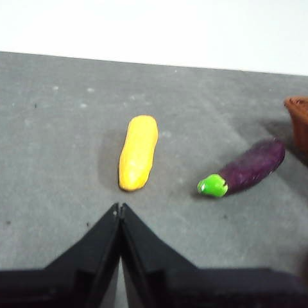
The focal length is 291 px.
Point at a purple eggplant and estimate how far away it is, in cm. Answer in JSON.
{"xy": [246, 168], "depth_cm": 33.8}
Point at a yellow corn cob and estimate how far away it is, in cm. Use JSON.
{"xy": [138, 152], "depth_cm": 32.9}
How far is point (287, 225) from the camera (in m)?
0.313
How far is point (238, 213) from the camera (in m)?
0.318
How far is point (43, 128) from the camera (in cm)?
41.1
